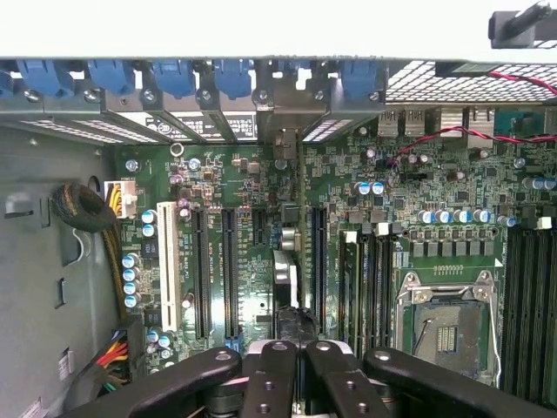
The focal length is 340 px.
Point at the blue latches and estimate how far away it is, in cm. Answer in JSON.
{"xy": [175, 77], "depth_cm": 10.9}
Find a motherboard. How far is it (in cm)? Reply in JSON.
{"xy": [435, 252], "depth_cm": 23.6}
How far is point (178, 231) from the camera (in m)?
0.230
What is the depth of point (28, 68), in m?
0.106
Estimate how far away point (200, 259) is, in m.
0.233
